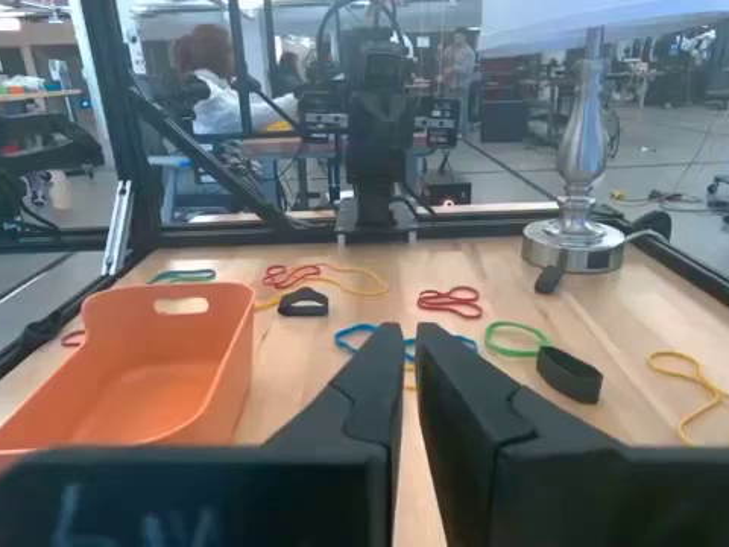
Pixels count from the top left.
Only counting the approach direction, the small shallow orange plastic bin at (x=149, y=386) is forward of the fingertip plane by 258 mm.
To line the gripper up with the small shallow orange plastic bin at (x=149, y=386), it should move 191 mm left and 181 mm down.
